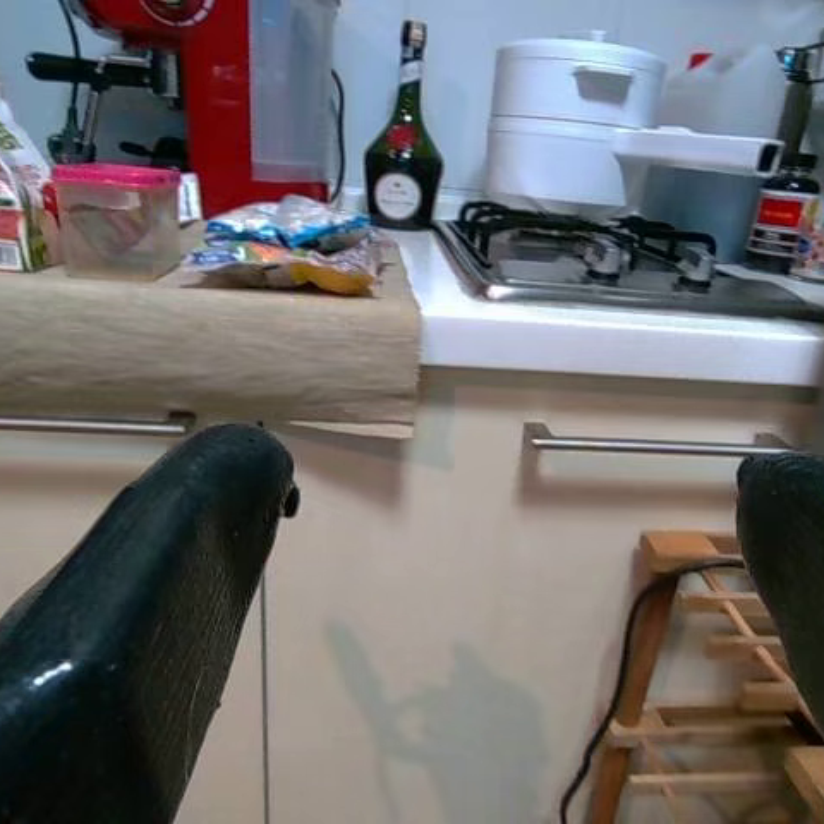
Along its longest axis, the white pot located at (560, 78) measures 18 cm.
The red coffee machine located at (242, 64) and the white pot located at (560, 78) are 32 cm apart.
